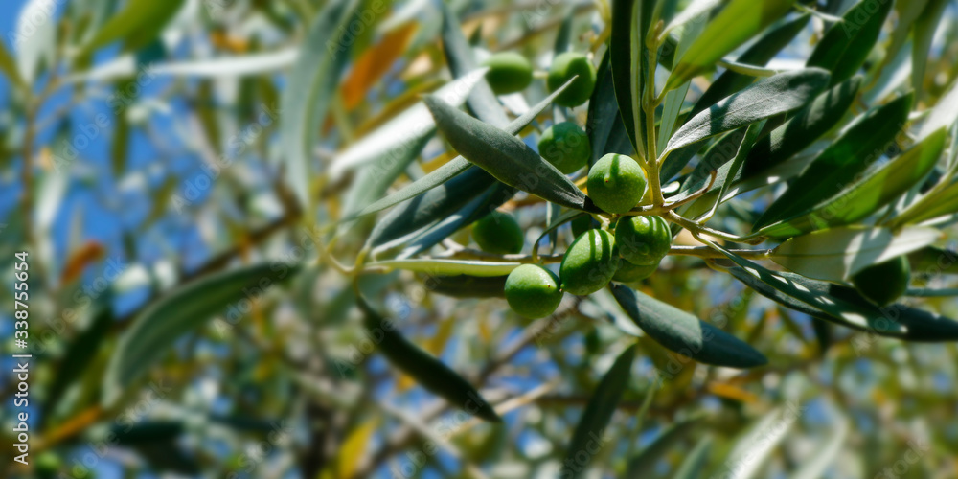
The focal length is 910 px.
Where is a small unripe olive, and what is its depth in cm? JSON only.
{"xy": [589, 262], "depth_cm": 23.1}
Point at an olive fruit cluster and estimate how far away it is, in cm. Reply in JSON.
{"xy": [591, 264], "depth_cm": 23.1}
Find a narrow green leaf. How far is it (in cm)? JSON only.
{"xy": [453, 164], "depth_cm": 23.5}
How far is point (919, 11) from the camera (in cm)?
28.0
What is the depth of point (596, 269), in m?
0.231
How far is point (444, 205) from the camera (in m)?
0.278
